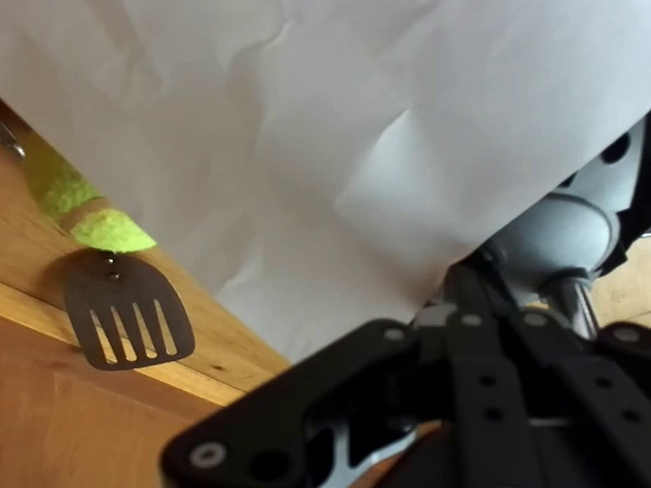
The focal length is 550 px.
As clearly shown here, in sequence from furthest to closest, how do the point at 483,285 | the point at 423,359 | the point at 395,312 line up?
the point at 395,312, the point at 483,285, the point at 423,359

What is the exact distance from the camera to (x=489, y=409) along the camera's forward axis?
89 millimetres

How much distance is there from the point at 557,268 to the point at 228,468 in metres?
0.134

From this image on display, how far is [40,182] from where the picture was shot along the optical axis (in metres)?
0.191

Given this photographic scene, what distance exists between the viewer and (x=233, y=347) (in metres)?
0.406

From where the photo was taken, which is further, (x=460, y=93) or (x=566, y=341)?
(x=460, y=93)

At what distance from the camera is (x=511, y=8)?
0.127 metres

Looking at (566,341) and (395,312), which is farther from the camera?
(395,312)

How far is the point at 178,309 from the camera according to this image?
32.3 cm

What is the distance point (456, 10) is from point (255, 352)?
1.075ft

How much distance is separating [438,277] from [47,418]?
303 mm

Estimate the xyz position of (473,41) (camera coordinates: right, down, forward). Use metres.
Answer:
(0.036, -0.049, 0.131)

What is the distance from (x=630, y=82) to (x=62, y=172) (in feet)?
0.561

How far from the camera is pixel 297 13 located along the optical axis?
0.128 m

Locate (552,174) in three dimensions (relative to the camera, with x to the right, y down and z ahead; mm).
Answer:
(63, -19, 149)

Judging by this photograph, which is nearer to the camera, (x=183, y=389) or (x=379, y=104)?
(x=379, y=104)

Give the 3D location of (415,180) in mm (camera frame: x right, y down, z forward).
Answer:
(24, -17, 147)

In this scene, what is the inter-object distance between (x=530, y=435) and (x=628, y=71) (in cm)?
10.2

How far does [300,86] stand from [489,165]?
2.15 inches

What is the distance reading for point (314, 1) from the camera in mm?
127

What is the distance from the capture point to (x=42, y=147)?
190 millimetres

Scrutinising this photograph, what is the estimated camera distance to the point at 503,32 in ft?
0.426

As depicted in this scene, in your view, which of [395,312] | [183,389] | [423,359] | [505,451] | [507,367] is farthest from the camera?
[183,389]
